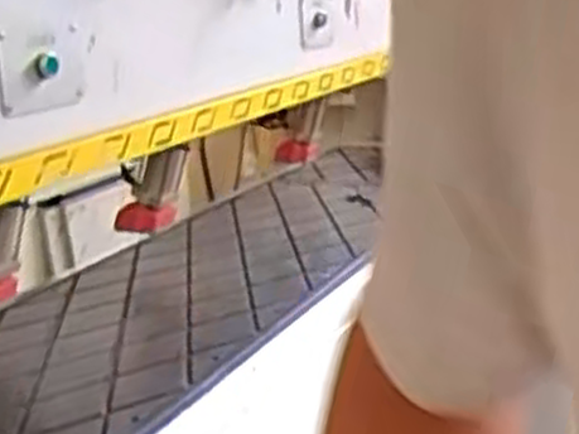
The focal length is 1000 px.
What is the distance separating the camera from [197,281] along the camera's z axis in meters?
1.565

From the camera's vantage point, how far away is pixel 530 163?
0.905ft

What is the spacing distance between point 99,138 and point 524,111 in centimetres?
107.1

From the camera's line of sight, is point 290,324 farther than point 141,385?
Yes

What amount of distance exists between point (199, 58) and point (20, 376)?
0.553 m

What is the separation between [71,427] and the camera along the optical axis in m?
1.080

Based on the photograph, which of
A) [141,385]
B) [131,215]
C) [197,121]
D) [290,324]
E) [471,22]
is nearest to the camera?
[471,22]

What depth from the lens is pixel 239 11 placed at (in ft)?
5.355

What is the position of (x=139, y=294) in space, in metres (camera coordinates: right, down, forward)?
(-0.229, 0.119, 1.542)

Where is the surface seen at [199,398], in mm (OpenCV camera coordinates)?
(-103, 209, 1161)

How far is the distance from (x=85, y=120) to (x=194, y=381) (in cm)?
35.6

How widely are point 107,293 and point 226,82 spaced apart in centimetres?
37.7

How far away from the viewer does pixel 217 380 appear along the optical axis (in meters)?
1.199

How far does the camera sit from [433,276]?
1.177ft

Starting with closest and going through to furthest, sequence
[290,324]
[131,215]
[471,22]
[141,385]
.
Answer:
[471,22]
[141,385]
[290,324]
[131,215]

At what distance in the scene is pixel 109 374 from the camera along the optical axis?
1.221 m

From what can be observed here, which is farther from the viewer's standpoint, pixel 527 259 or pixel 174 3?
pixel 174 3

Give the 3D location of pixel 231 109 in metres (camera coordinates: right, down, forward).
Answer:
(-0.093, -0.173, 1.608)

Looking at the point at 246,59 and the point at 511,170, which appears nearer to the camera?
the point at 511,170

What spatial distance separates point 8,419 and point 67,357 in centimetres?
18.6

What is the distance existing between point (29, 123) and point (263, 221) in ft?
2.482

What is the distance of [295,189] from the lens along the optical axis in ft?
6.910

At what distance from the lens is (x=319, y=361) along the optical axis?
134.6 centimetres
